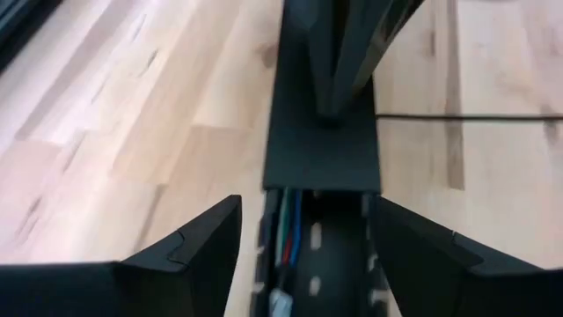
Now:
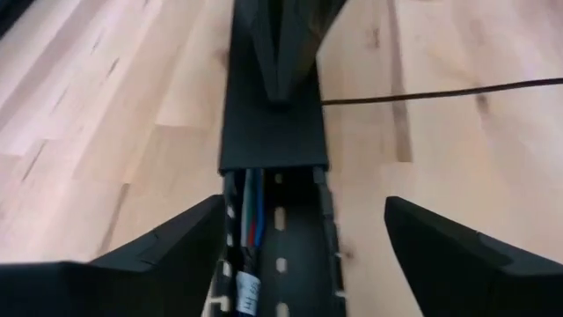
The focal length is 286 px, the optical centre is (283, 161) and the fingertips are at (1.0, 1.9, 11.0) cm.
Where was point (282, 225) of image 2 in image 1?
[318, 243]
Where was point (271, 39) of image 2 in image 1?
[331, 51]
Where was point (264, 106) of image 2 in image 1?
[313, 118]
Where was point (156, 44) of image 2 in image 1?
[197, 35]
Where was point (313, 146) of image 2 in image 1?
[365, 171]
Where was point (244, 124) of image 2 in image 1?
[291, 139]
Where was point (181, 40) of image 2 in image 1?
[224, 32]
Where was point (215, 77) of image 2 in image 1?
[258, 75]
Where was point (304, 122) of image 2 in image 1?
[357, 143]
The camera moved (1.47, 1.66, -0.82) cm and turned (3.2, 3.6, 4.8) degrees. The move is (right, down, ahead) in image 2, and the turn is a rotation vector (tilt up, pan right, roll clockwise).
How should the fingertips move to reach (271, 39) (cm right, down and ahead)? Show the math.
Same point in image 1: (331, 51)
Lens distortion: small
Without the rotation = (331, 51) rotated by (-3.2, -3.6, -4.8) degrees = (304, 67)
Disparity in x = 304 − 271 = 33 px
Pixels from centre = 304 − 283 = 21 px
Depth = (focal length × move right − pixels from centre × move ahead) / disparity = (286 × 1.47 − 21 × (-0.82)) / 33 = (420.42 − (-17.22)) / 33 = 437.64 / 33 = 13.3 cm
Right of the camera = (x − centre x) × depth / focal length = (271 − 283) × 13.3 / 286 = -0.6 cm
Down from the camera = (y − centre y) × depth / focal length = (39 − 161) × 13.3 / 286 = -5.7 cm
Offset = (right, down, depth) − fingertips = (-0.6, -5.7, 13.3) − (1.0, 1.9, 11.0) = (-1.6, -7.6, 2.3) cm
Would closing now pinch that exact spot? no
